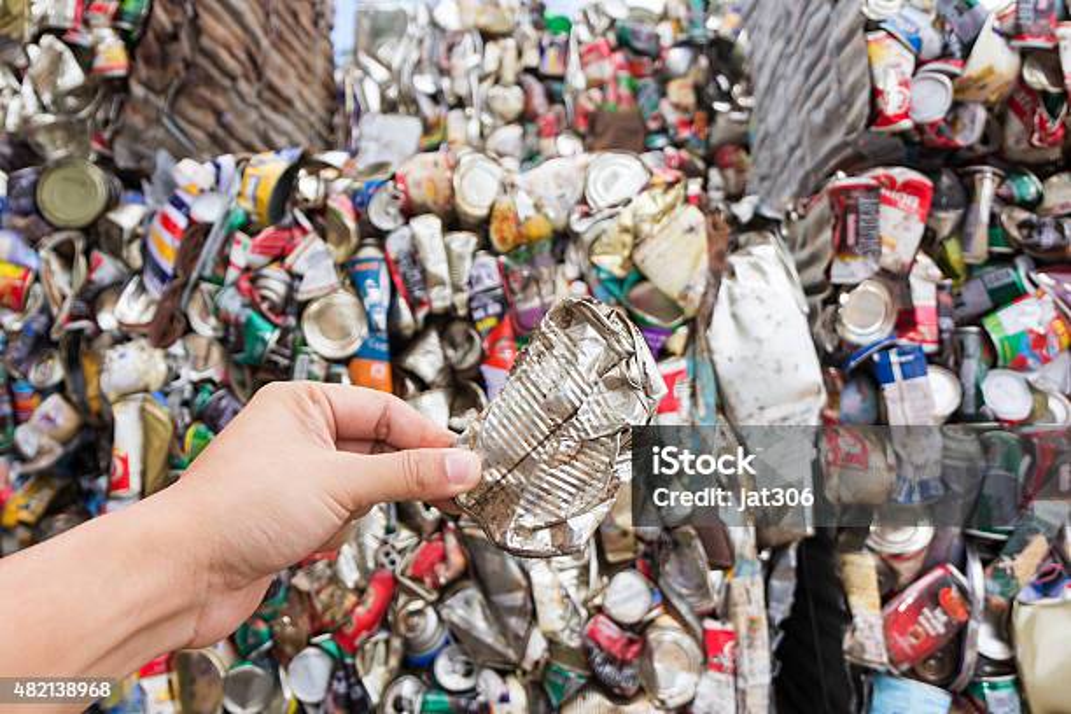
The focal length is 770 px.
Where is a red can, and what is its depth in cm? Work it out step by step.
Pixel: (926, 616)
Endpoints: (889, 662), (959, 573)
Size in the image = sqrt((959 - 889)^2 + (662 - 573)^2) = 113 px
Real size ≈ 11.0 cm
Distance = focal length * real size / size in the image = 770 * 11.0 / 113 = 75.0 cm
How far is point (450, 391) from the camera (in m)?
0.805
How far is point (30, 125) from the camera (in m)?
0.925
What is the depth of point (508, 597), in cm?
75.3
